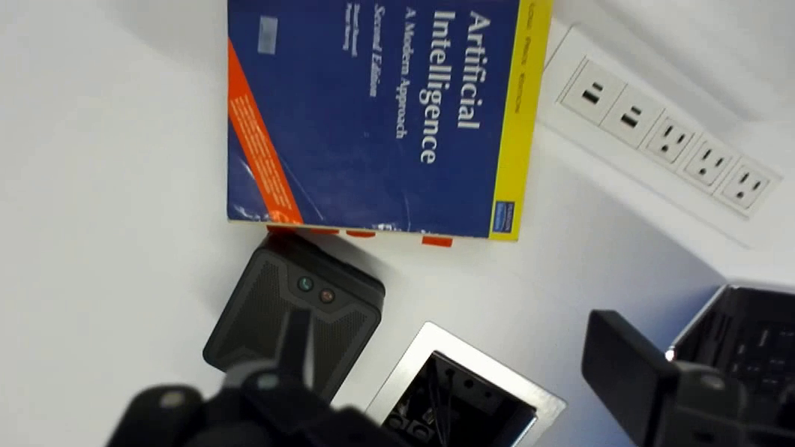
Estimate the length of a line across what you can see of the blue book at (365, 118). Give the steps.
Actual size ≈ 24.5 cm
Edges: (229, 118), (534, 120)
Size in pixels = √((534 − 229)² + (120 − 118)²) = 305 px
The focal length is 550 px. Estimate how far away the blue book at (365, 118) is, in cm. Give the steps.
Distance = focal length × actual size / size in pixels = 550 × 24.5 / 305 = 44.2 cm
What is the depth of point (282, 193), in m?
0.463
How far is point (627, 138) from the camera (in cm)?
47.7
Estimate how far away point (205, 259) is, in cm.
52.0
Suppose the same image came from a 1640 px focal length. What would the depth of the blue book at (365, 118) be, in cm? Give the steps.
Distance = focal length × actual size / size in pixels = 1640 × 24.5 / 305 = 131.7 cm
